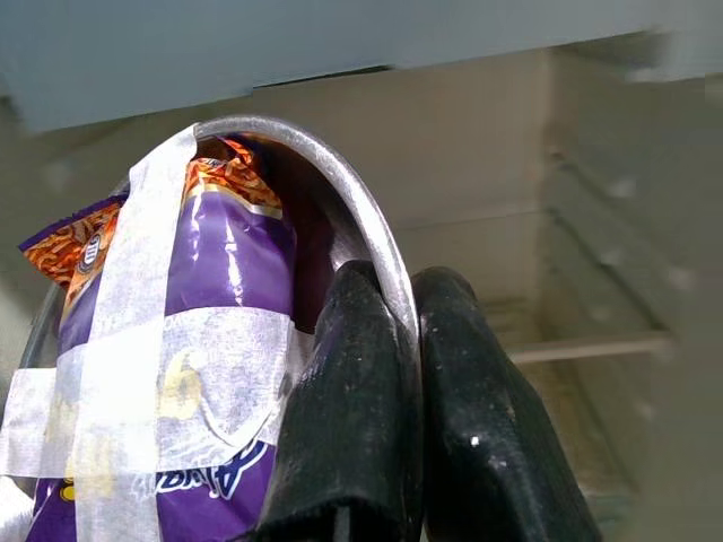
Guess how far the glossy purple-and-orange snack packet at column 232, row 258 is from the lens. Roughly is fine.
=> 11 centimeters
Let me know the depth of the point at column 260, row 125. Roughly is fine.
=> 12 centimeters
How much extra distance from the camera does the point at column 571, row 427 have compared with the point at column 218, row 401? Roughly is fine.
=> 32 centimeters
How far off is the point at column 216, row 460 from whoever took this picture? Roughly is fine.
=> 9 centimeters
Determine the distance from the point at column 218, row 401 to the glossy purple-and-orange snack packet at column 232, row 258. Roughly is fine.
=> 3 centimeters
